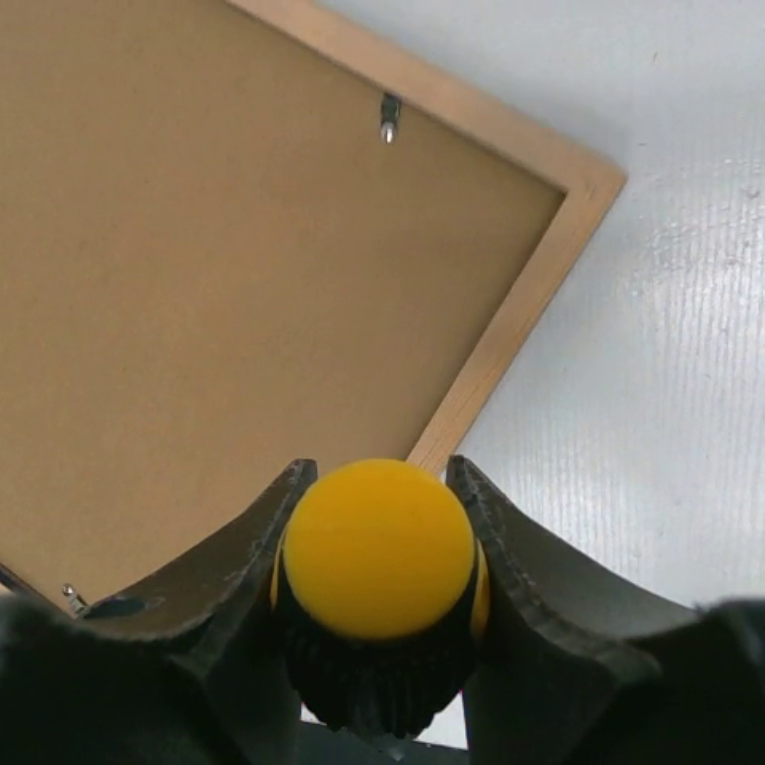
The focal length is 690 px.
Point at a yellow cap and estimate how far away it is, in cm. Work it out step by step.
Pixel: (380, 550)
Edge pixels: (312, 616), (444, 484)
Size in the image = √((444 − 312)² + (616 − 484)²) = 187 px
True size ≈ 2.6 cm
Depth = focal length × true size ÷ size in the image = 690 × 2.6 ÷ 187 = 9.6 cm
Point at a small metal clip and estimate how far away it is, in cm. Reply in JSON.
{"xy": [389, 112], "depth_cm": 28.0}
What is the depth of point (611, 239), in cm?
26.8
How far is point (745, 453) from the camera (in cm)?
26.9
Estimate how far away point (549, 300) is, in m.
0.28
